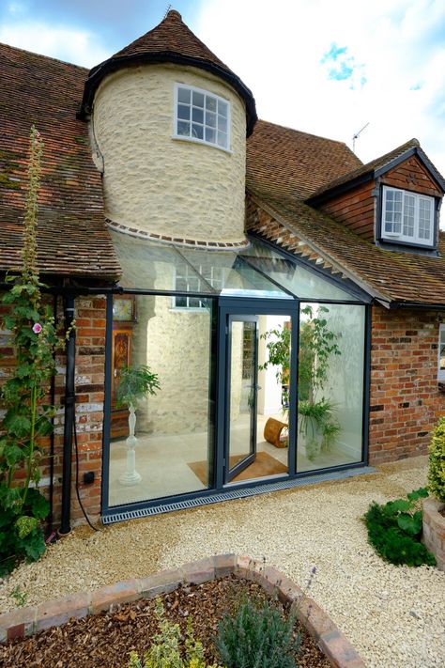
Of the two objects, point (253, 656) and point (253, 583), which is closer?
point (253, 656)

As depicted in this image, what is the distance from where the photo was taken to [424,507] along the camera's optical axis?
4.13 m

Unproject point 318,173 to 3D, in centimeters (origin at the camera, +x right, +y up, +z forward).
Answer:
(319, 532, 1205)

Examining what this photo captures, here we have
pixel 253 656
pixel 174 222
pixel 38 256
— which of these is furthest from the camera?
pixel 174 222

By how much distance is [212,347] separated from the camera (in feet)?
18.4

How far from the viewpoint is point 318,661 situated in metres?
2.54

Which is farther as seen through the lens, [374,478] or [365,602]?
[374,478]

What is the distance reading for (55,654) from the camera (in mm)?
2592

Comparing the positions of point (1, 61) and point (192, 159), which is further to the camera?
point (1, 61)

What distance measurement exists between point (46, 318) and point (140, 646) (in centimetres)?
304

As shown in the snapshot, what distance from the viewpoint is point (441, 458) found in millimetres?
3947

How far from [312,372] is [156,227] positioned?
13.5ft

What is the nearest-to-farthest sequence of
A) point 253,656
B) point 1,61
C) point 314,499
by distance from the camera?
point 253,656
point 314,499
point 1,61

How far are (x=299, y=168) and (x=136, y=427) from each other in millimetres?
10123

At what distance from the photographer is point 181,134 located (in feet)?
24.2

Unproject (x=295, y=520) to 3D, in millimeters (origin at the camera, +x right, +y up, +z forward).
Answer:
(963, -2461, 4812)

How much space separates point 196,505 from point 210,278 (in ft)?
11.3

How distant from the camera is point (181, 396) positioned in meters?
5.96

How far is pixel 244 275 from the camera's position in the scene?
642 centimetres

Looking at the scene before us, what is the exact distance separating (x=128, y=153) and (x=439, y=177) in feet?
24.7

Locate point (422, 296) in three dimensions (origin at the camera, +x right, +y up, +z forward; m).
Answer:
(3.71, 0.70, 6.73)

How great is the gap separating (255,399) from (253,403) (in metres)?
0.12

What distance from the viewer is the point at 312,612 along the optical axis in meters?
2.88
